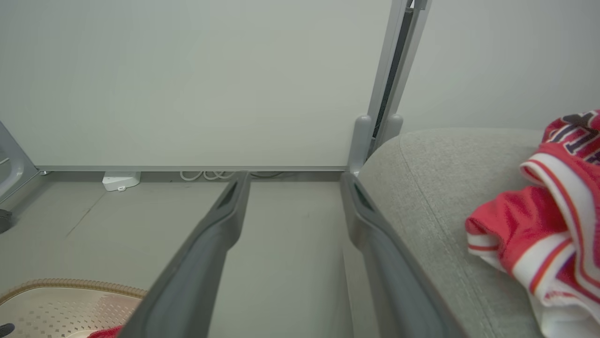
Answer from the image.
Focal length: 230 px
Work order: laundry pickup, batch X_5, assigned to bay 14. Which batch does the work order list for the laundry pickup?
The work order lists batch X_5.
What's the difference between how far point (532, 111) is and how far point (496, 43) is from the camera? (in inches)
4.0
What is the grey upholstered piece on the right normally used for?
Sitting on
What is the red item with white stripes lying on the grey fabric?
It is a piece of clothing that looks like a sports jersey.
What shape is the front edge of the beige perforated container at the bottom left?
Curved, like an arc
In terms of depth, which comes first from the camera: point (232, 11) or the small white box at (121, 180)?
point (232, 11)
What is the distance between the camera and the pale partition panel at (187, 85)? (in inches)
19.9
